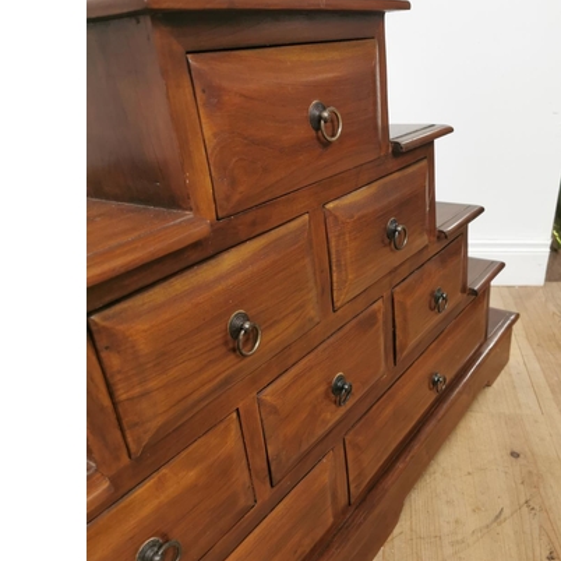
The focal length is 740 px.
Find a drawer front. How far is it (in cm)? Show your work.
Location: (197, 335)
Endpoints: (113, 397), (311, 251)
Size in pixels = sqrt((311 - 113)^2 + (397 - 251)^2) = 246 px
Physical size ≈ 28.0 cm
Depth = focal length * physical size / size in pixels = 740 * 28.0 / 246 = 84.2 cm
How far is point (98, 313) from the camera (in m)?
0.74
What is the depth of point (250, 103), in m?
0.87
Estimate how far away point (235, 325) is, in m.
0.89
